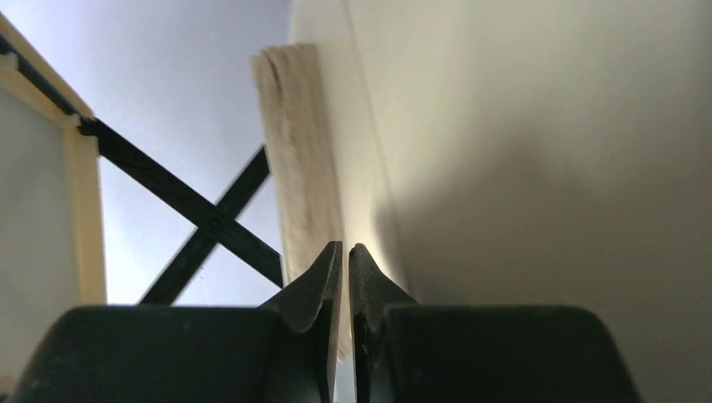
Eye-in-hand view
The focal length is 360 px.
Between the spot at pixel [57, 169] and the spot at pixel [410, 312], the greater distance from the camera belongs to the spot at pixel [57, 169].
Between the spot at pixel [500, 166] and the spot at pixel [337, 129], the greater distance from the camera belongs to the spot at pixel [337, 129].
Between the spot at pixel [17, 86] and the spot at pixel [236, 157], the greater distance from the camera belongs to the spot at pixel [236, 157].
